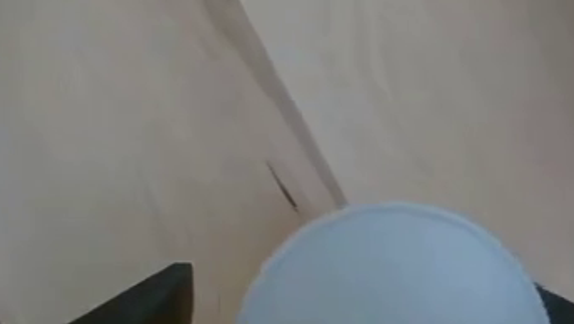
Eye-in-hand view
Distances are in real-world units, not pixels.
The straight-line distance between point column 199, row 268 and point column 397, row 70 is 2.9 in.
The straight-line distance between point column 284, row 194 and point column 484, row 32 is 2.8 in.
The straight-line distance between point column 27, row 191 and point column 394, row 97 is 3.9 in.
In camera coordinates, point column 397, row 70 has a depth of 5.9 in.
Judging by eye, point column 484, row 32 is 6.0 in from the camera.
